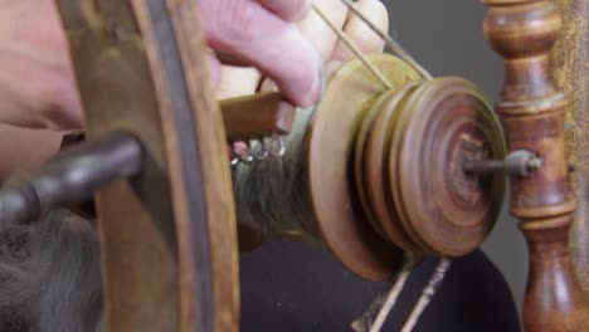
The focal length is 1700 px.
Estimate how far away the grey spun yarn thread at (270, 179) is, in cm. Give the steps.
Edge pixels: (298, 108), (301, 233)
Real size ≈ 5.8 cm
Apparent size = sqrt((301 - 298)^2 + (233 - 108)^2) = 125 px
Depth = focal length * real size / apparent size = 1700 * 5.8 / 125 = 78.9 cm
